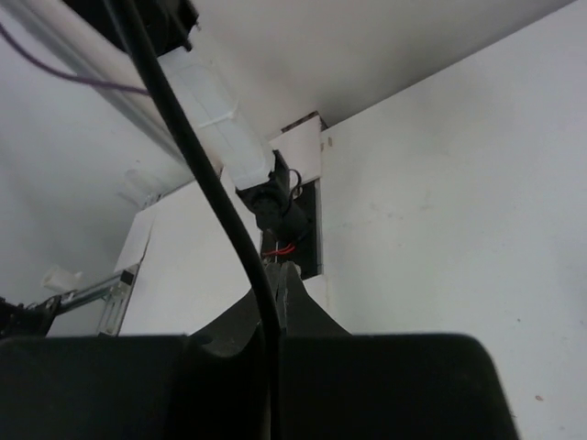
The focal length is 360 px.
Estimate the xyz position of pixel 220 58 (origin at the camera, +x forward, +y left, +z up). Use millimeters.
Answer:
(698, 145, 319)

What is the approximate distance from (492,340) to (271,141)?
0.61 m

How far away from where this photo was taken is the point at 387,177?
0.56m

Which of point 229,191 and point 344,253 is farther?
point 229,191

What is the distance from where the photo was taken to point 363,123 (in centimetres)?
67.2

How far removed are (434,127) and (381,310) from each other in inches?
11.90

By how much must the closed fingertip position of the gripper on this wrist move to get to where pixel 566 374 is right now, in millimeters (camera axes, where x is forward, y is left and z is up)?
(156, -236, -110)

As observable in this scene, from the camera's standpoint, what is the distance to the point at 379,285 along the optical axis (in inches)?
18.14

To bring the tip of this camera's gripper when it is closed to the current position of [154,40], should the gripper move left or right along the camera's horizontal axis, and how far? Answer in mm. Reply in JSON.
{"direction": "left", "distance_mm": 125}

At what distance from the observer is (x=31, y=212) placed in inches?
41.30

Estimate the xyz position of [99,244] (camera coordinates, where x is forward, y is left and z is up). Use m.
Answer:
(1.178, 0.641, -0.071)

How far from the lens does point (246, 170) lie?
478 millimetres

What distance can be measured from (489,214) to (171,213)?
2.413 ft

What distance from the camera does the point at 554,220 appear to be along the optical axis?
1.250 ft

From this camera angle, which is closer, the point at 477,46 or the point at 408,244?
the point at 408,244

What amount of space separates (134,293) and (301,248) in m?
0.45

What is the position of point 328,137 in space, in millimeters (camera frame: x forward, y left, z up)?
(711, -66, 166)

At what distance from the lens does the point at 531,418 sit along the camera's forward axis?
0.30 meters

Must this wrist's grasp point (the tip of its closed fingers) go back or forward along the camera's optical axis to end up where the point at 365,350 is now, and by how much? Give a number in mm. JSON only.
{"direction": "back", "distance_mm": 116}

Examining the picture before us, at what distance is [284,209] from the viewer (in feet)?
1.76

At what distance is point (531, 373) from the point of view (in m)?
0.32

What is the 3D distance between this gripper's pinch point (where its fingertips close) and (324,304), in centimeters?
35.5

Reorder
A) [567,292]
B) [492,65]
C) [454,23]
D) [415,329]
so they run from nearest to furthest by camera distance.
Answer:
[567,292], [415,329], [492,65], [454,23]

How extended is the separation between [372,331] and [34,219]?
1.09m

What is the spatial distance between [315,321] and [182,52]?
0.35 metres

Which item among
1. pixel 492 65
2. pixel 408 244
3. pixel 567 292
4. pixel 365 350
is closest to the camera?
pixel 365 350

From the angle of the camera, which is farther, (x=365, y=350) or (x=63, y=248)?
(x=63, y=248)
